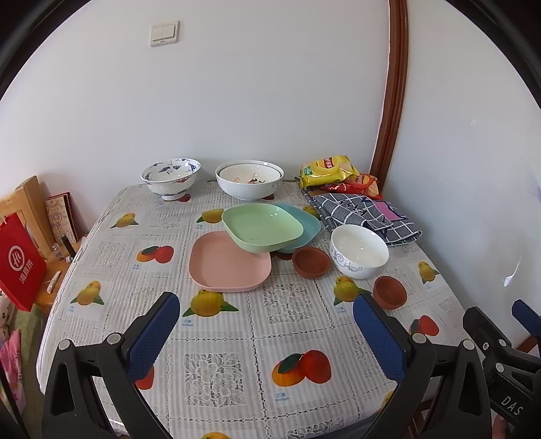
depth of the table at (236, 381):
21.9 cm.
pixel (232, 354) distance from viewpoint:
25.0 cm.
the green plate at (262, 227) z distance from camera:
43.1 cm.
